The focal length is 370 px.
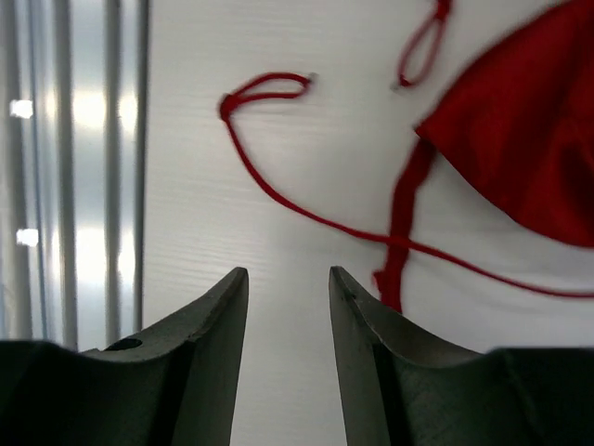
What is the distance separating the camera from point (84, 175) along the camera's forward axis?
219 millimetres

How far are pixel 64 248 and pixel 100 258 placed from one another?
0.02 m

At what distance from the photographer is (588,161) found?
174 millimetres

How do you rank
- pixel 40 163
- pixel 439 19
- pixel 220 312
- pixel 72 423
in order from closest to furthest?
pixel 72 423 → pixel 220 312 → pixel 439 19 → pixel 40 163

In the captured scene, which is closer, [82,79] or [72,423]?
[72,423]

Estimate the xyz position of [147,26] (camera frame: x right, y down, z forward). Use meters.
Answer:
(-0.084, -0.111, 0.201)

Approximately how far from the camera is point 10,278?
0.23 metres

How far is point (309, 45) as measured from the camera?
197mm

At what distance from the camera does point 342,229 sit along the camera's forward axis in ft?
0.70

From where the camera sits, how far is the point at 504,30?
0.615ft

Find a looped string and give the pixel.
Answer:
(269, 88)

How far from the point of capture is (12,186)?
0.22 metres

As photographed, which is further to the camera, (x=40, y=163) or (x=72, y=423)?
(x=40, y=163)

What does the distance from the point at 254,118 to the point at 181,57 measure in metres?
0.05

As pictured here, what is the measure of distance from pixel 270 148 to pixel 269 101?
0.03 m

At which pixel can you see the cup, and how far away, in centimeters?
(529, 139), 17.1 centimeters

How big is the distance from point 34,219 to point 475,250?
0.27 metres

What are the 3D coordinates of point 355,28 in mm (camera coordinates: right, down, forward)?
(31, -106, 193)

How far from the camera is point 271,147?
208mm
